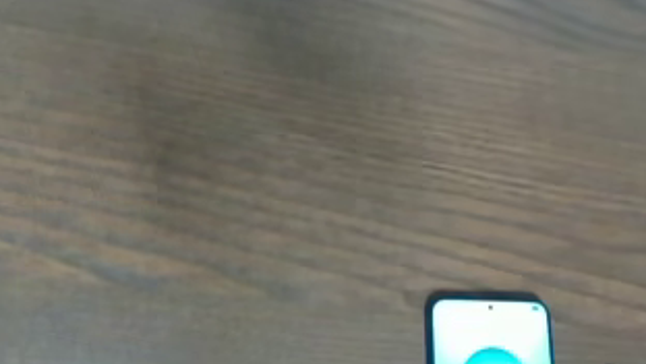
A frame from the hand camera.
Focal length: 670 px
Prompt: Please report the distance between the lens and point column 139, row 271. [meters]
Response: It's about 0.360 m away.

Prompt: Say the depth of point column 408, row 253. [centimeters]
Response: Around 40.1 cm.

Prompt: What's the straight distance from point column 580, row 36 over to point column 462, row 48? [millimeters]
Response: 94 mm

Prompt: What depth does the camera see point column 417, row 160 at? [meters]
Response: 0.420 m.

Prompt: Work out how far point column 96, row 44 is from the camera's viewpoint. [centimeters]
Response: About 38.9 cm.

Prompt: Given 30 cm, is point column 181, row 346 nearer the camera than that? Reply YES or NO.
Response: NO

